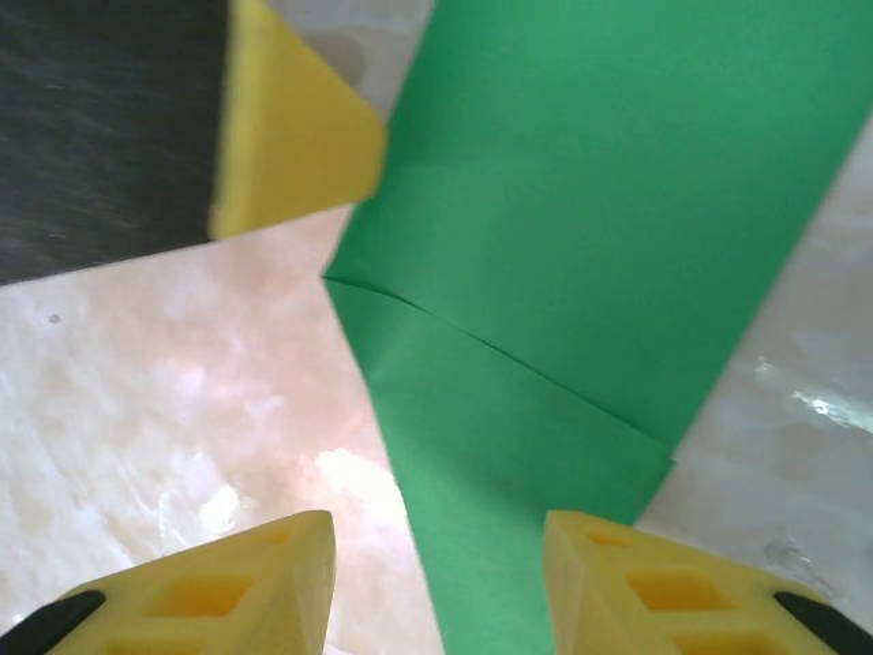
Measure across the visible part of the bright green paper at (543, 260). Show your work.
Real span ≈ 9.0 cm
Endpoints: (386, 170), (722, 363)
Span in pixels = √((722 − 386)² + (363 − 170)²) = 387 px
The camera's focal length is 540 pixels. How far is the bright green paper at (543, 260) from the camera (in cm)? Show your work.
Depth = focal length × real span ÷ span in pixels = 540 × 9.0 ÷ 387 = 12.6 cm
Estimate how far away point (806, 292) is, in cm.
10.4
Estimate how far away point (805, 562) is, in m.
0.106
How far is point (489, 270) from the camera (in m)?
0.128
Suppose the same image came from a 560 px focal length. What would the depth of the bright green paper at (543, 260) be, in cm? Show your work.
Depth = focal length × real span ÷ span in pixels = 560 × 9.0 ÷ 387 = 13.0 cm
